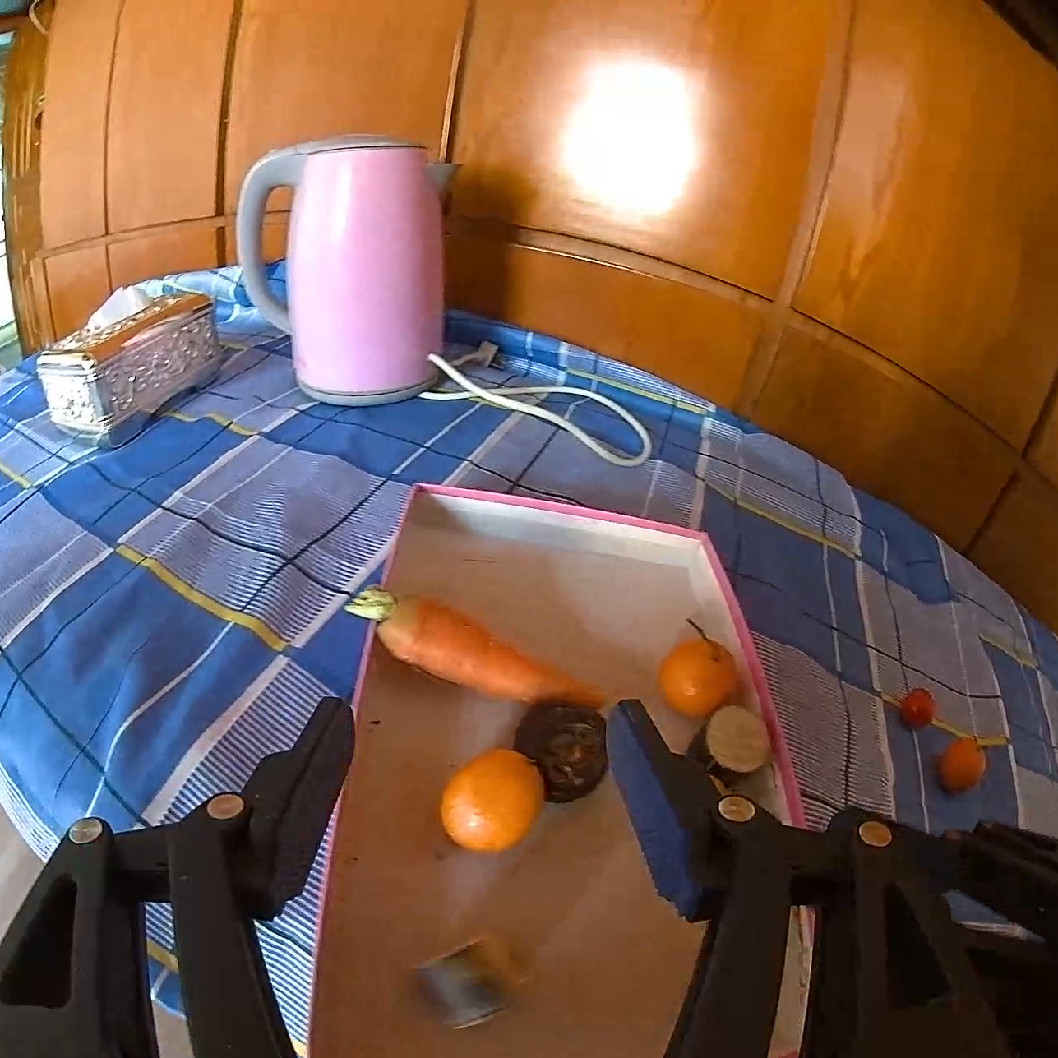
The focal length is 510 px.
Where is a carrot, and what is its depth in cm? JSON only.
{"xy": [421, 632], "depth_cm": 20.3}
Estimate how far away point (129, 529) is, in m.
0.286
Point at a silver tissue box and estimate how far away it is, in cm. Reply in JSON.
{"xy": [105, 380], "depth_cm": 32.3}
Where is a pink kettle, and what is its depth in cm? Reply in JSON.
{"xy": [361, 313], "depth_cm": 37.6}
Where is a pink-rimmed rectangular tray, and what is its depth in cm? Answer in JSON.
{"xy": [589, 591], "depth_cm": 28.8}
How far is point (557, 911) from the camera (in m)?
0.161
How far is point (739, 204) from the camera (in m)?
0.355
